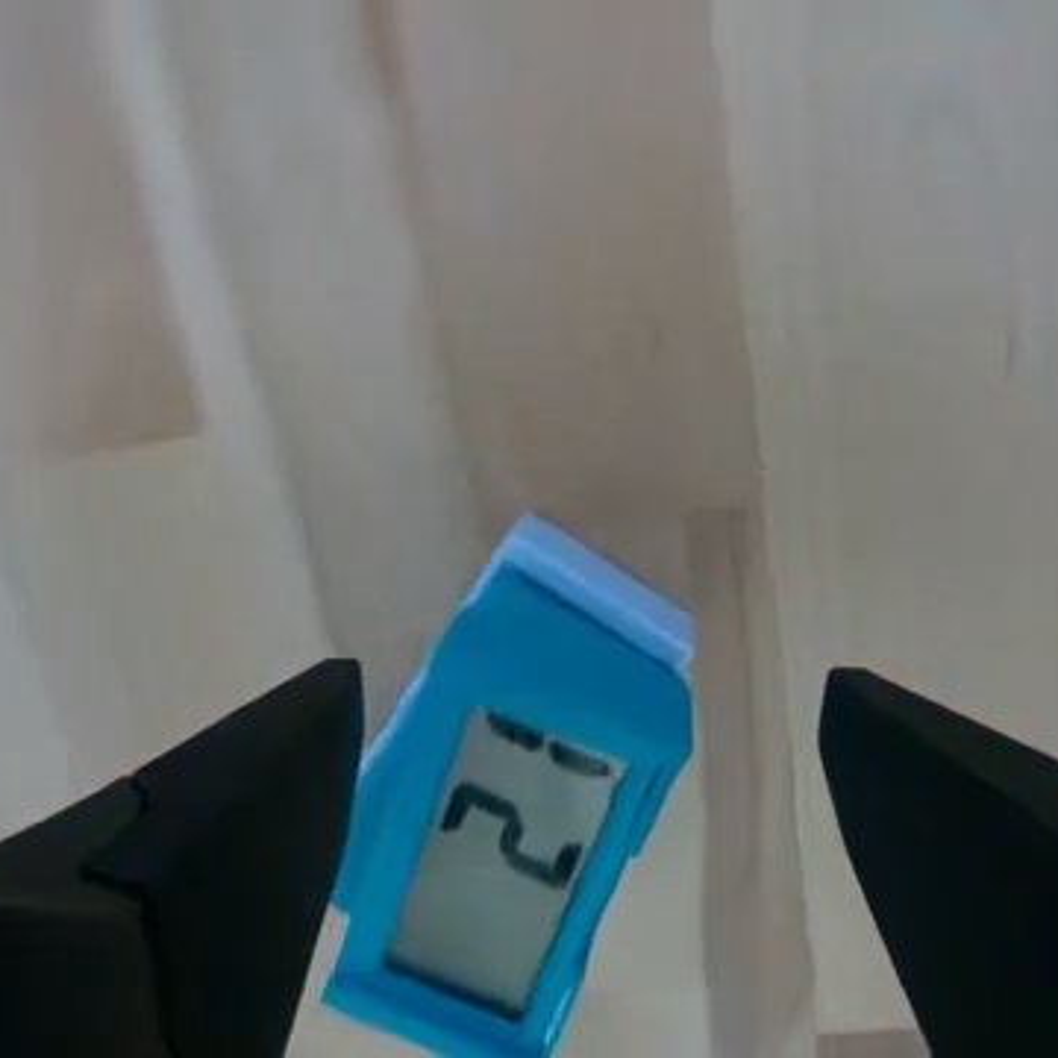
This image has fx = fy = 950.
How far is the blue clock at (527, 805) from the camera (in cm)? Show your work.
Actual size ≈ 3.7 cm
Edge pixels: (379, 737), (632, 854)
Apparent size = √((632 − 379)² + (854 − 737)²) = 279 px
Depth = focal length × actual size / apparent size = 950 × 3.7 / 279 = 12.6 cm
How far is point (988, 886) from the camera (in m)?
0.07
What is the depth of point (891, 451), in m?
0.15
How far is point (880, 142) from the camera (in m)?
0.14
